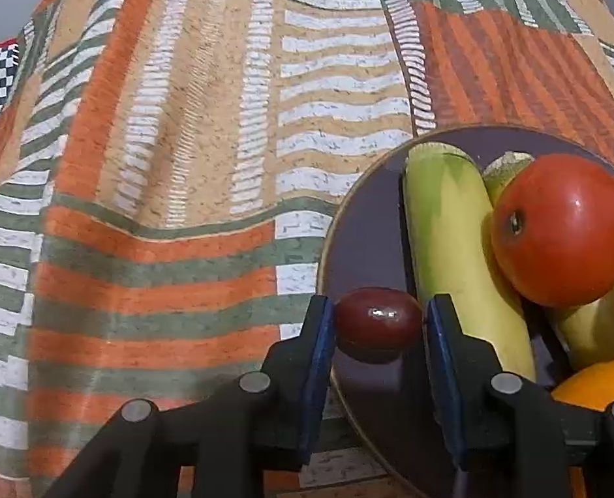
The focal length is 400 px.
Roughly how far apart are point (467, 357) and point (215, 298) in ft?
0.360

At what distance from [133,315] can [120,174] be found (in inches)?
2.47

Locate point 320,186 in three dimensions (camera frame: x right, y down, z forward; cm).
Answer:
(0.6, -2.9, 18.1)

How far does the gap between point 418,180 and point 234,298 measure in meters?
0.090

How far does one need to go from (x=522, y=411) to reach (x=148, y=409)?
76mm

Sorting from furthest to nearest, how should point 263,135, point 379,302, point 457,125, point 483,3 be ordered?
point 483,3
point 263,135
point 457,125
point 379,302

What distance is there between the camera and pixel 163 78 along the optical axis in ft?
0.667

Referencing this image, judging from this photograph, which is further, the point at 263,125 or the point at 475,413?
the point at 263,125

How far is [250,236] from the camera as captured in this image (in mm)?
177

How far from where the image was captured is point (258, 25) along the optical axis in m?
0.241

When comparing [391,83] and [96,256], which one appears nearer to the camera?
[96,256]

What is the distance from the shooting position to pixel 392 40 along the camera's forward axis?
0.778 ft

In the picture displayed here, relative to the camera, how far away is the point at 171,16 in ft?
0.747

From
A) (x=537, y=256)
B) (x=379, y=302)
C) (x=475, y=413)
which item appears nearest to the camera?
(x=475, y=413)

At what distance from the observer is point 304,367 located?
9.0 cm

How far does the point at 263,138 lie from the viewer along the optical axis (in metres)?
0.210

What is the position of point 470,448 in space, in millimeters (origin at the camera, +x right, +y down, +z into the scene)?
(29, 39, 66)

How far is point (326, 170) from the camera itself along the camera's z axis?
0.187 metres

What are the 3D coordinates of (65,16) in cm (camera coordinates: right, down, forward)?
(-23.4, -19.5, 27.1)

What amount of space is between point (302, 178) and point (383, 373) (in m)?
0.094

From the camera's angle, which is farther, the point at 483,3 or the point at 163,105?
the point at 483,3

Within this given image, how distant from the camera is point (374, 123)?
7.98 inches

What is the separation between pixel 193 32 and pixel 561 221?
0.242 m
